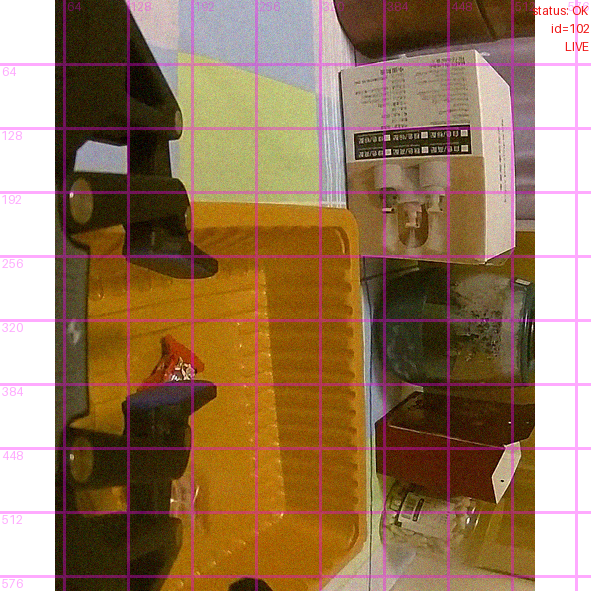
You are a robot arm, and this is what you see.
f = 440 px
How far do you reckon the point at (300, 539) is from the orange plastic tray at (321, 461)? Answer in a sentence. As the crow flies, the point at (300, 539) to the orange plastic tray at (321, 461) is 7.0 cm.
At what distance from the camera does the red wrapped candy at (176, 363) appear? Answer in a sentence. The depth of the red wrapped candy at (176, 363) is 24.9 cm.
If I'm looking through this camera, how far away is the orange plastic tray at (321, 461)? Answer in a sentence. From the lens, the orange plastic tray at (321, 461) is about 32.5 cm away.
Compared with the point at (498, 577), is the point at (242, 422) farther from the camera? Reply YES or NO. NO
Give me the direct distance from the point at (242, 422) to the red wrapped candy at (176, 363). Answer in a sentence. The vector from the point at (242, 422) to the red wrapped candy at (176, 363) has a length of 8.4 cm.
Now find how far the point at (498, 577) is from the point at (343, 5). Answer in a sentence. The direct distance between the point at (343, 5) and the point at (498, 577) works out to 78.1 cm.
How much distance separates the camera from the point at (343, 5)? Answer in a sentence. The point at (343, 5) has a depth from the camera of 36.6 cm.
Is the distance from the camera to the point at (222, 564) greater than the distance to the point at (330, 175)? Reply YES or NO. NO
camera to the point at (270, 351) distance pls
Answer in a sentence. The distance between the lens and the point at (270, 351) is 33.0 cm.
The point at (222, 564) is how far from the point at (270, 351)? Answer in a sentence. The actual distance between the point at (270, 351) and the point at (222, 564) is close to 16.9 cm.
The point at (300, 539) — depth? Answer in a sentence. From the lens, the point at (300, 539) is about 31.8 cm away.
